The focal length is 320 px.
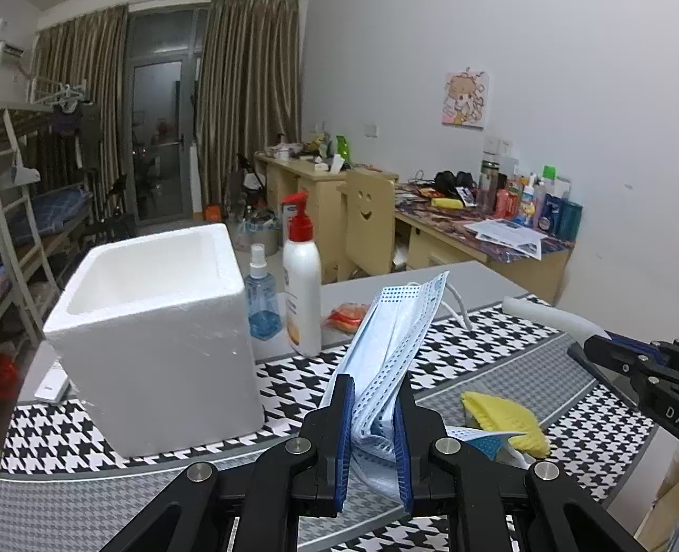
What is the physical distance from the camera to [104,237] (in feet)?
8.630

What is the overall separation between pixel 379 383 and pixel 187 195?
395.8cm

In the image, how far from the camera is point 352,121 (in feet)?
8.103

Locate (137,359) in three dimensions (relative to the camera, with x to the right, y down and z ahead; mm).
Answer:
(-156, 60, 208)

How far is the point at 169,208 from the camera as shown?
11.421 feet

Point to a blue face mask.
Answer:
(394, 328)

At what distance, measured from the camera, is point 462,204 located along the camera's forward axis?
128.0 centimetres

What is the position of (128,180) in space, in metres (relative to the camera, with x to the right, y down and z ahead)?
(-2.464, -1.140, 3.077)

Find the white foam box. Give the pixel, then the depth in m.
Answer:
(158,334), 0.209 m

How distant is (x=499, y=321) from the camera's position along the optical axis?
0.494 m

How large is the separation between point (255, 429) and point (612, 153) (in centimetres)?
132.4

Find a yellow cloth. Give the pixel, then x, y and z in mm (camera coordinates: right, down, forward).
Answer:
(505, 420), at (143, 125, 237)

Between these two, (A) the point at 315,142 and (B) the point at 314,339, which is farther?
(A) the point at 315,142

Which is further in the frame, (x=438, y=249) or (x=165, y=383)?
(x=438, y=249)

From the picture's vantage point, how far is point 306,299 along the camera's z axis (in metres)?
0.369

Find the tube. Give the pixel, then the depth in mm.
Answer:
[552,314], 182 mm

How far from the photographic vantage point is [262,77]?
3.158 meters

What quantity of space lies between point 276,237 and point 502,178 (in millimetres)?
1846

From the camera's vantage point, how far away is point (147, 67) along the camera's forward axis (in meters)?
2.645

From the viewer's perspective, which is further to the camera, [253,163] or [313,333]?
[253,163]

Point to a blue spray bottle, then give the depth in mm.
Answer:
[262,296], 417 mm

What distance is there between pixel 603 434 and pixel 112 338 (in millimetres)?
513
